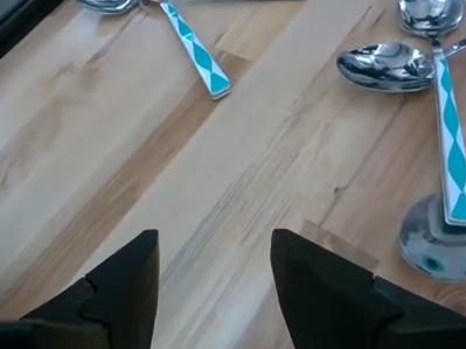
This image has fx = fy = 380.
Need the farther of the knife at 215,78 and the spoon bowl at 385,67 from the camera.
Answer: the knife
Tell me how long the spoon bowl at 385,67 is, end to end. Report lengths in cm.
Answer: about 5.1 centimetres
